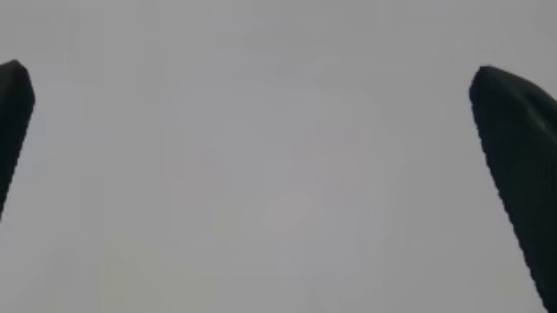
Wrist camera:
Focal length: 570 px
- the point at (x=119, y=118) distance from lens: 303 millimetres
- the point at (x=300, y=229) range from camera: 272 millimetres
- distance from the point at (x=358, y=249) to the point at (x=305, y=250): 24 millimetres
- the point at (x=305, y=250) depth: 266 millimetres
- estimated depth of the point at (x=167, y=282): 245 millimetres
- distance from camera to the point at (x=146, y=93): 318 millimetres
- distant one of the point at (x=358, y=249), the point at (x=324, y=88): the point at (x=324, y=88)
